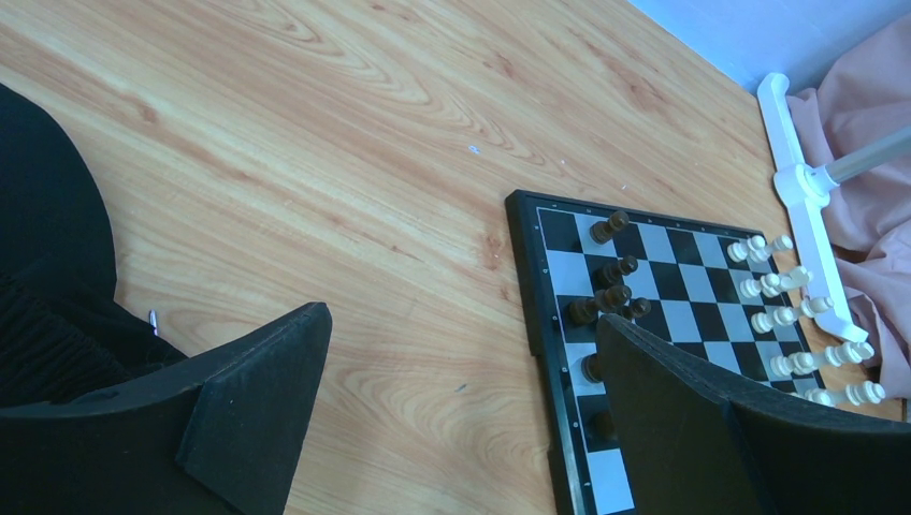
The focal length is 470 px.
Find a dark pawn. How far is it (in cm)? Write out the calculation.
Pixel: (608, 227)
Opposite edges: (593, 237), (626, 215)
Size in the image = sqrt((626 - 593)^2 + (237 - 215)^2) = 40 px
Actual size ≈ 2.8 cm
Distance = focal length * actual size / size in the image = 470 * 2.8 / 40 = 32.9 cm
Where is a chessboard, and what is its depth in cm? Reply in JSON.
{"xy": [688, 276], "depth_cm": 36.2}
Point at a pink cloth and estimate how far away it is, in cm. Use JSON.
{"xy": [846, 113], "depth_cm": 54.4}
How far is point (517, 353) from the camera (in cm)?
28.5
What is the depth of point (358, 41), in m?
0.330
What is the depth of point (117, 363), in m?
0.172
